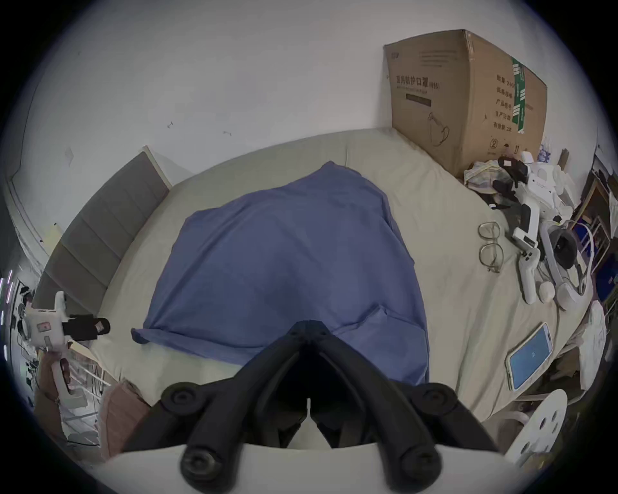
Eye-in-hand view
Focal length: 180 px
- how far away is point (x=213, y=351) from the camera in this shot
Use m. Round it.
- 0.26 m
- How far away does point (x=200, y=162) sit from the point where this was shot in m? Round it.
- 0.96 m
- In this image, is point (x=398, y=244) over 0.76 m away from the camera? True or false?
- false
- nearer the camera? point (x=439, y=360) or point (x=225, y=278)
- point (x=439, y=360)
- how about point (x=355, y=157), is it farther than 1 m from the camera
True or false?
- false
- Estimate the camera's range to point (x=442, y=142). Use m. Round it.
- 0.46 m
